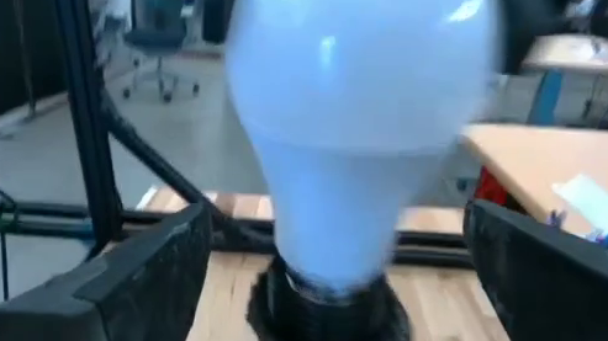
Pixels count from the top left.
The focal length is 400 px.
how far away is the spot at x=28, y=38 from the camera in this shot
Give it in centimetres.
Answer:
Estimated at 294 centimetres.
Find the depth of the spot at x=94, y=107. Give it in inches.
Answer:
Its depth is about 22 inches.
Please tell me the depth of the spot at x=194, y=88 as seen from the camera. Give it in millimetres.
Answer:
The depth is 3853 millimetres.
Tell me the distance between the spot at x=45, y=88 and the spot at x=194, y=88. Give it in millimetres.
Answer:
Straight line: 1254 millimetres.
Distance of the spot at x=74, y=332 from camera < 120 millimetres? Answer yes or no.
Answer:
Yes.
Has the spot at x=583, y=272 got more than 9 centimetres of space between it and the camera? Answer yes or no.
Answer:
No.
